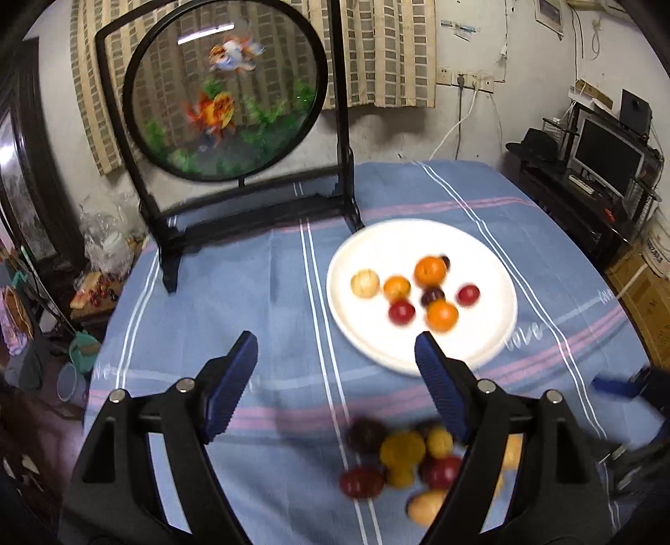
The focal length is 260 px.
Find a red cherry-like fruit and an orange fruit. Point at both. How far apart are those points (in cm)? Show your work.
Red cherry-like fruit: at (401, 313), depth ≈ 28.8 cm
Orange fruit: at (431, 269), depth ≈ 31.7 cm
Gap in the image plane ≈ 6.9 cm
Depth gap = 31.7 − 28.8 = 2.9 cm
Straight-line distance = √(gap in the image plane² + depth gap²) = √(6.9² + 2.9²) = 7.5 cm
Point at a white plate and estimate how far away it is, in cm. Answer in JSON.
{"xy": [389, 248], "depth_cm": 38.8}
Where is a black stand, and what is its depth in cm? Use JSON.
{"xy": [173, 243], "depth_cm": 40.1}
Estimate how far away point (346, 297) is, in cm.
32.9
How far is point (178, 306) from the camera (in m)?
0.348
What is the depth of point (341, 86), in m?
0.307
